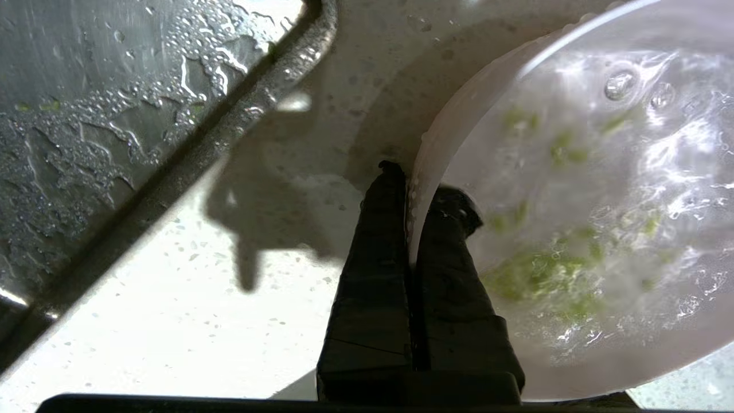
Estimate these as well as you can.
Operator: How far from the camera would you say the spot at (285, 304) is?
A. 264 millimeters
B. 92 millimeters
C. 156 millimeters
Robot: C
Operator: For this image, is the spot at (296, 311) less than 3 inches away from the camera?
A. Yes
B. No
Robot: B
